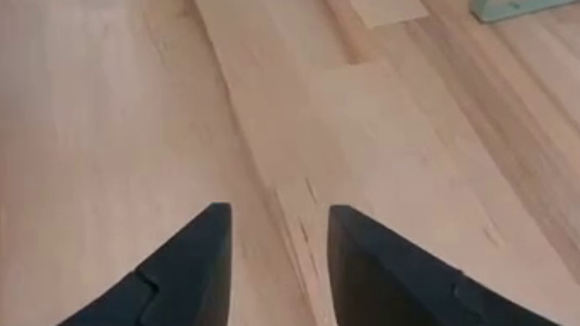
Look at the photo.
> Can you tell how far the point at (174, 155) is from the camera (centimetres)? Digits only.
27.5
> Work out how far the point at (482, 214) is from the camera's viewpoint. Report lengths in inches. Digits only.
10.3
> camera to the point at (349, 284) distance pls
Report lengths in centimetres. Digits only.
9.2
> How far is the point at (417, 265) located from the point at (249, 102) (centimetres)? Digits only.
22.6
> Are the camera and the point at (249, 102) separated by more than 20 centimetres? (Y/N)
Y
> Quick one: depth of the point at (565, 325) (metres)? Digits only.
0.234
